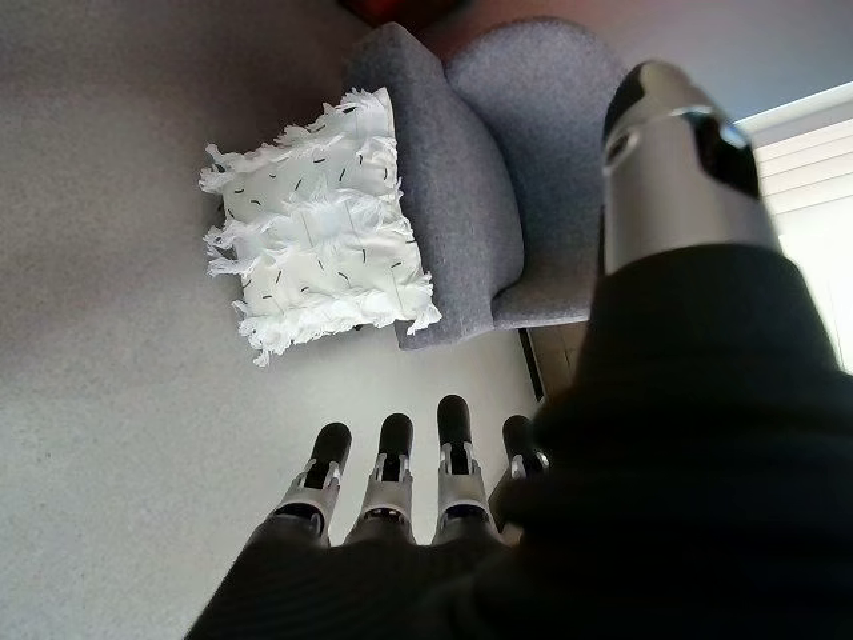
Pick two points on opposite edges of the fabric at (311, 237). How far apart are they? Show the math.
Actual size ≈ 38.9 cm
Endpoints: (285, 128), (334, 333)
Size in the image = √((334 − 285)² + (333 − 128)²) = 211 px
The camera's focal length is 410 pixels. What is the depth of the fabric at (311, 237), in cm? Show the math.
Distance from the camera = focal length × actual size ÷ size in the image = 410 × 38.9 ÷ 211 = 75.6 cm
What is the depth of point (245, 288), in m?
0.796
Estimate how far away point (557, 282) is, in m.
1.032
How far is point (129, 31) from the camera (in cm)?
75.3
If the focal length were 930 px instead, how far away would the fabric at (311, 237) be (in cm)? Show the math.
Distance from the camera = focal length × actual size ÷ size in the image = 930 × 38.9 ÷ 211 = 171.5 cm
